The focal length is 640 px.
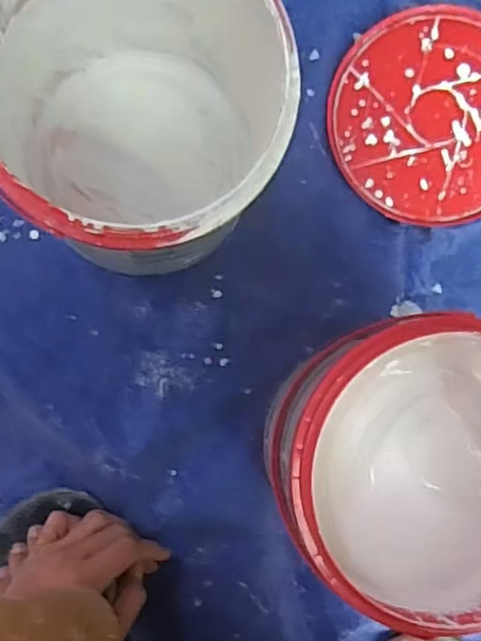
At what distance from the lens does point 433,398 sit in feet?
1.41

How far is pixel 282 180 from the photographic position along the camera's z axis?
21.45 inches

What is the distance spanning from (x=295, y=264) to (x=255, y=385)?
106mm

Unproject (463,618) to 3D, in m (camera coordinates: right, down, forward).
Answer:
(0.134, 0.180, 0.373)

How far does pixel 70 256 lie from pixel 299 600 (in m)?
0.34

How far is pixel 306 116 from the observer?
55.4cm

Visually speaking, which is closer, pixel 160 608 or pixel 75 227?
pixel 75 227

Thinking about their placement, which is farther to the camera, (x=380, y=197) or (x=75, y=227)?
(x=380, y=197)

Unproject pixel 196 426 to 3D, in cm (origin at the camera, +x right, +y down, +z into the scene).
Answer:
(-3.6, 8.8, 52.1)

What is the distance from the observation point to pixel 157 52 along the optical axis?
0.54 meters

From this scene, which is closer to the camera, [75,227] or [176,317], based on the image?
[75,227]

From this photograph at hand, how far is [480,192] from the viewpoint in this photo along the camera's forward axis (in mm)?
559

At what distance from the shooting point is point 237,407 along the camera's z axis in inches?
20.73

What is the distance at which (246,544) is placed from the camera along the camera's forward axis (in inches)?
20.29

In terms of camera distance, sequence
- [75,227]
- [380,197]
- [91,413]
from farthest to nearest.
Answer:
1. [380,197]
2. [91,413]
3. [75,227]

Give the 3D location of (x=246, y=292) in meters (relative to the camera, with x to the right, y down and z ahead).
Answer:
(0.004, -0.022, 0.540)

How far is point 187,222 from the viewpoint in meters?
0.37

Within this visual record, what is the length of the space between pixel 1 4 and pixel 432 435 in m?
0.37

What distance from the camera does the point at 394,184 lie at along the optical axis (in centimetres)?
55.9

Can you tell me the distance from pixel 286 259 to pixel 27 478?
0.28 metres

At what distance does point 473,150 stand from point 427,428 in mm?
262

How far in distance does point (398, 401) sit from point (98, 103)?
33.9 centimetres

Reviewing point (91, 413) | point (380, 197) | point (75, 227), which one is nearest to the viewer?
point (75, 227)
